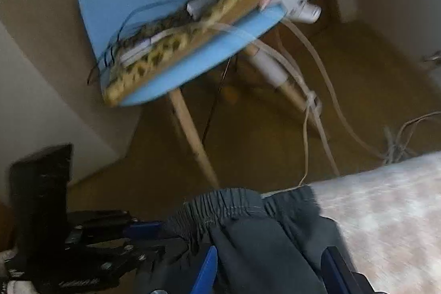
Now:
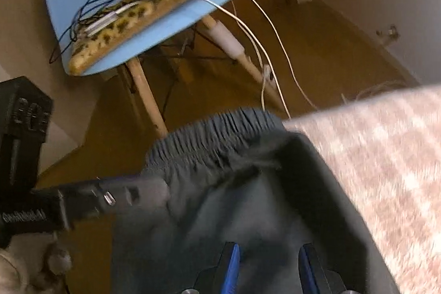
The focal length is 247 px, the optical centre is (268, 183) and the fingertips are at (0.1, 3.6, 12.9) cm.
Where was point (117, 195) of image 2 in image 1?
[148, 252]
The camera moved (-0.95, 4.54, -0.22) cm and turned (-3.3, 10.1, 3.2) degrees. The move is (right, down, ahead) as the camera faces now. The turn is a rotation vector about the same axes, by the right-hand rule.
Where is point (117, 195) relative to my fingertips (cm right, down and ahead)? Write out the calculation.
Match in image 1: (148, 252)
Lens distortion: too large to triangulate
Depth ~ 14.5 cm
Right of the camera ~ -10.3 cm
Down from the camera ~ 0.8 cm
From the fingertips = (right, down, depth) - fingertips = (-10.3, 0.8, 14.5) - (0.1, 3.6, 12.9) = (-10.4, -2.8, 1.6) cm
If I closed now, would that point be between the fingertips? no
